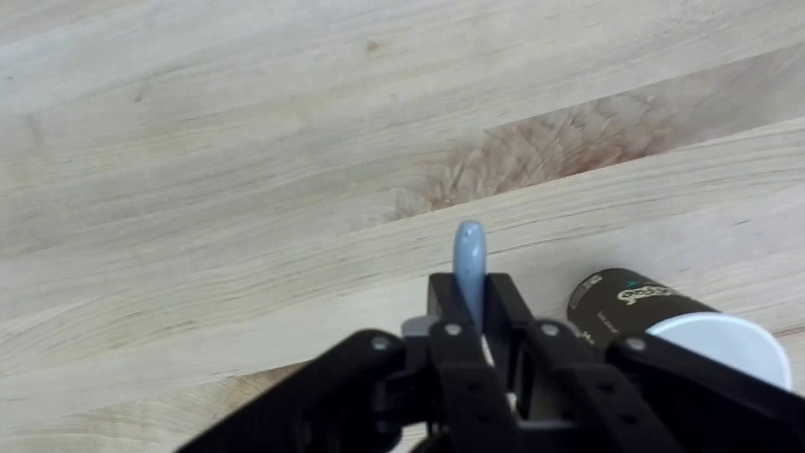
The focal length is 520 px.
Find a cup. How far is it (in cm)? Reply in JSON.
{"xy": [622, 303], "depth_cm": 29.5}
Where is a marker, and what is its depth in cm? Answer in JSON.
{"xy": [468, 262], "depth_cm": 17.0}
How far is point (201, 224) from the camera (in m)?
0.351
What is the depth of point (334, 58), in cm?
31.8
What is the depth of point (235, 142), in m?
0.334
